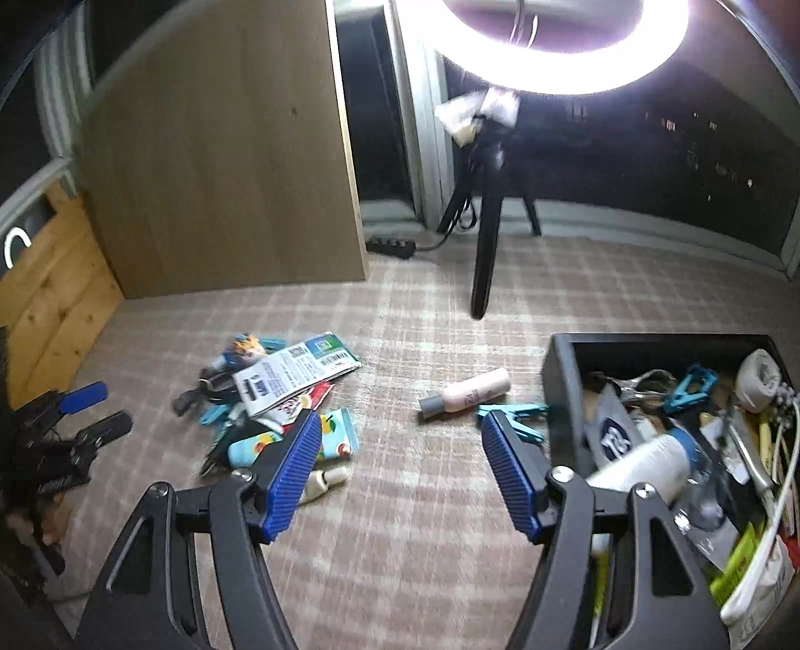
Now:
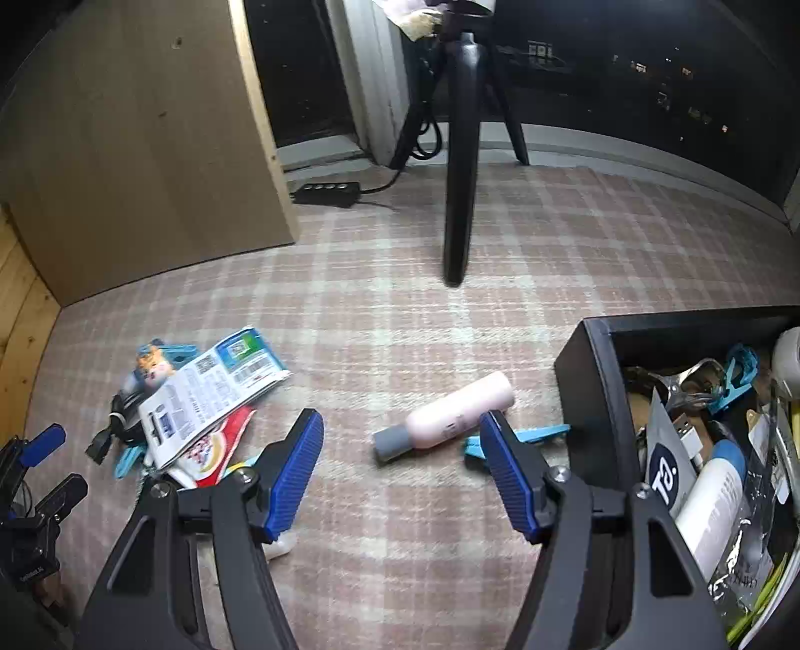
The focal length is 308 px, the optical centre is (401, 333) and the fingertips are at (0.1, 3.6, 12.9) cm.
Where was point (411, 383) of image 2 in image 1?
[444, 375]
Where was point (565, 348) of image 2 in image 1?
[546, 358]
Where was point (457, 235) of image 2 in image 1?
[481, 284]
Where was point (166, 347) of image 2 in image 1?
[258, 338]
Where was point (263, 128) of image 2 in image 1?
[353, 187]
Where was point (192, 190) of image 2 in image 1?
[290, 226]
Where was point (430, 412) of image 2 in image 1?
[456, 388]
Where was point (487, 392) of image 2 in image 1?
[493, 380]
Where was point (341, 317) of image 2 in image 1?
[399, 332]
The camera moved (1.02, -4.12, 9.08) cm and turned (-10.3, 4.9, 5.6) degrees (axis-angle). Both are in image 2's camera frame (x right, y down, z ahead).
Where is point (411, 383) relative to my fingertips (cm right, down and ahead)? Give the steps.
Match in image 1: (444, 375)
Lens distortion: small
Without the rotation = (444, 375) rotated by (10.3, -4.9, -5.6) degrees = (418, 316)
Parallax in y = 316 - 383 = -67 px
Pixels from centre = 316 - 333 = -17 px
Depth = (focal length · move down - pixels from centre · move ahead) / parallax = (308 · (-4.12) - (-17) · 9.08) / (-67) = (-1268.96 - (-154.36)) / (-67) = -1114.6 / (-67) = 16.6 cm
Right of the camera = (x - centre x) · depth / focal length = (411 - 401) · 16.6 / 308 = 0.5 cm
Down from the camera = (y - centre y) · depth / focal length = (383 - 333) · 16.6 / 308 = 2.7 cm
Offset = (right, down, depth) - fingertips = (0.5, 2.7, 16.6) - (0.1, 3.6, 12.9) = (0.4, -0.9, 3.7) cm
If I closed now, would that point be between the fingertips? no
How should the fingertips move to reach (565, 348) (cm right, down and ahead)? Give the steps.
Match in image 1: (546, 358)
Lens distortion: large, but it mostly cancels out here
Without the rotation = (546, 358) rotated by (10.3, -4.9, -5.6) degrees = (515, 290)
Parallax in y = 290 - 348 = -58 px
Pixels from centre = 290 - 333 = -43 px
Depth = (focal length · move down - pixels from centre · move ahead) / parallax = (308 · (-4.12) - (-43) · 9.08) / (-58) = (-1268.96 - (-390.44)) / (-58) = -878.52 / (-58) = 15.1 cm
Right of the camera ≈ 8.9 cm
Down from the camera ≈ 0.8 cm
Offset = (right, down, depth) - fingertips = (8.9, 0.8, 15.1) - (0.1, 3.6, 12.9) = (8.8, -2.8, 2.2) cm
If I closed now, would that point be between the fingertips? no
